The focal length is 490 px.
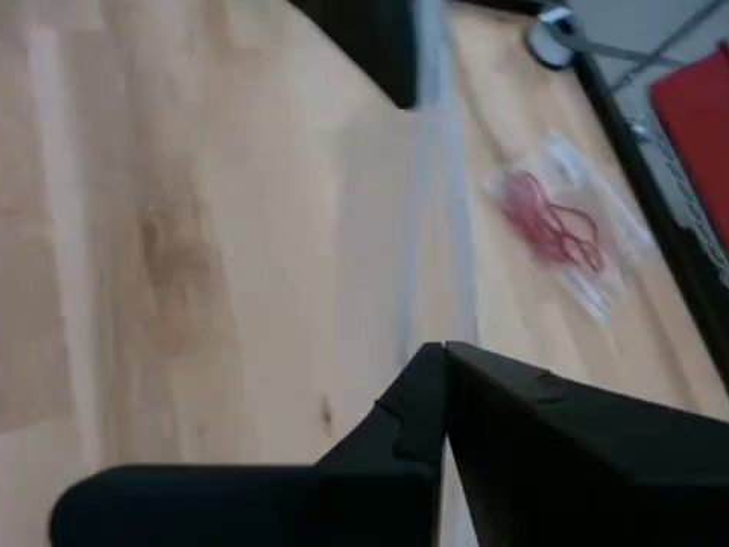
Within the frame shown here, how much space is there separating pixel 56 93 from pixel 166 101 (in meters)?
0.062

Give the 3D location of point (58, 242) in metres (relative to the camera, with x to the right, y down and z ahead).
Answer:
(-0.168, -0.017, 0.281)

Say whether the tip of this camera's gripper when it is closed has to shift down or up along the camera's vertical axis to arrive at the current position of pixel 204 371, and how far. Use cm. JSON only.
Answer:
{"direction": "down", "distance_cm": 3.6}

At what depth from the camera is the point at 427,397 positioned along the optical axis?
7.5cm

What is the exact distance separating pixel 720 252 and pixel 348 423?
1.274 meters

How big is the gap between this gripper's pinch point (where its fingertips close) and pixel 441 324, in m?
0.256

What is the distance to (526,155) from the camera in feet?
1.557

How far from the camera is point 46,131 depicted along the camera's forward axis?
0.301m

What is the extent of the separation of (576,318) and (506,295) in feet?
0.248

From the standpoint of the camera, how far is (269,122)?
0.368 meters

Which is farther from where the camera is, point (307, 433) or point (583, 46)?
point (583, 46)

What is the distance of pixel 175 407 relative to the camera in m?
0.271

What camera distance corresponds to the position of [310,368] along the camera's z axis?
0.308m

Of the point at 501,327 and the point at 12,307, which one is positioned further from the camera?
the point at 501,327

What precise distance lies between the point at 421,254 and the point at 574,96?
329 mm

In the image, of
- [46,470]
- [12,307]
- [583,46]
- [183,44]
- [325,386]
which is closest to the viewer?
[46,470]

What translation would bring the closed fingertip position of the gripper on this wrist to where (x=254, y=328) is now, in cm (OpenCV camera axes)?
(-8.4, 1.5, 19.6)

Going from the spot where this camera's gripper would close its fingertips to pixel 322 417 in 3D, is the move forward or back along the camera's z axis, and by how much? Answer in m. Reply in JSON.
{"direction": "forward", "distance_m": 0.192}

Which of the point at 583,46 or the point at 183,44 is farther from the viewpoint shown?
the point at 583,46

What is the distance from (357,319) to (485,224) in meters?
0.155

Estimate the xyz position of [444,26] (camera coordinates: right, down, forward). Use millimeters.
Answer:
(83, -255, 505)

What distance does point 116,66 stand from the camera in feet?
1.102

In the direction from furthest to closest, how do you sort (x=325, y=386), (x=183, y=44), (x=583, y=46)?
1. (x=583, y=46)
2. (x=183, y=44)
3. (x=325, y=386)

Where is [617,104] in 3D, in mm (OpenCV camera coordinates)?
(293, -196, 551)

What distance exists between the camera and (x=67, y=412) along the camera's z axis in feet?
0.825

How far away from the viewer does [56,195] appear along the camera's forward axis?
29.0 cm
